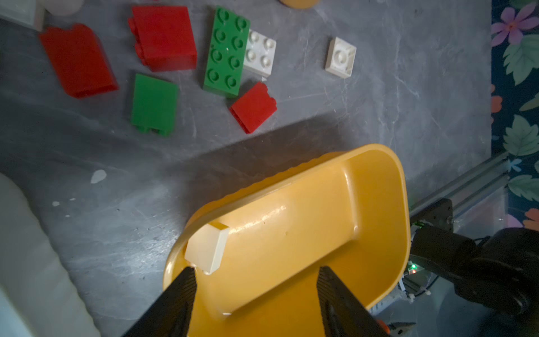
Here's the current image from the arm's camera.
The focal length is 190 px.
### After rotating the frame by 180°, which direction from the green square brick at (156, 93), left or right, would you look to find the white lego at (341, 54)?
left

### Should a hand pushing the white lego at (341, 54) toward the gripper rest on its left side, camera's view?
no

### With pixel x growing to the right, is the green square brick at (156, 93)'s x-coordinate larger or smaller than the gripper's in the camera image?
smaller

